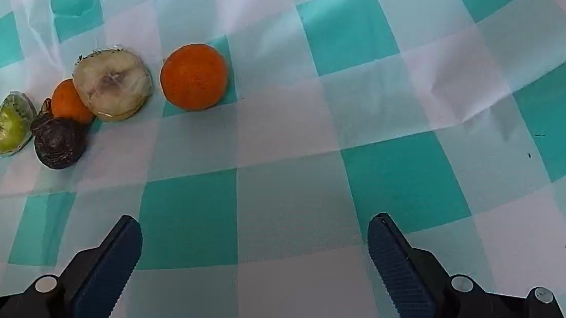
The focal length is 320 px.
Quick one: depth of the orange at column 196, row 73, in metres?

Approximately 0.190 metres.

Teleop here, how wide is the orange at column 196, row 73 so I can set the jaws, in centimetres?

Approximately 4.4 centimetres.

